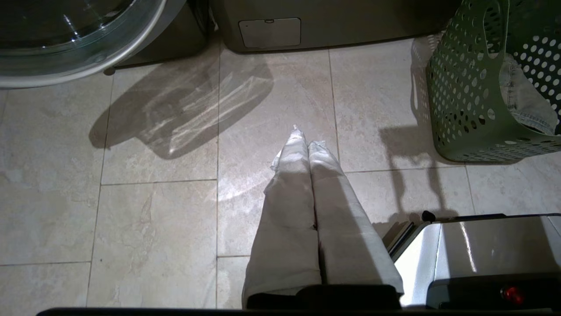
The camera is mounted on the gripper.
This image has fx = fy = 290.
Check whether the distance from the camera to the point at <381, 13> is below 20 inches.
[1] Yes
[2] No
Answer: 2
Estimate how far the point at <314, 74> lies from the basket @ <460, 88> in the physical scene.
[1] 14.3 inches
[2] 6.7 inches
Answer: 1
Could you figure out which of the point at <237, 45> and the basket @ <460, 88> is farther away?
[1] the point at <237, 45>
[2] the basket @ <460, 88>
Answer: 1
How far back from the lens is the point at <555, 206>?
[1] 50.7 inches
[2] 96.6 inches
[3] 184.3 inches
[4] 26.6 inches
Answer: 4
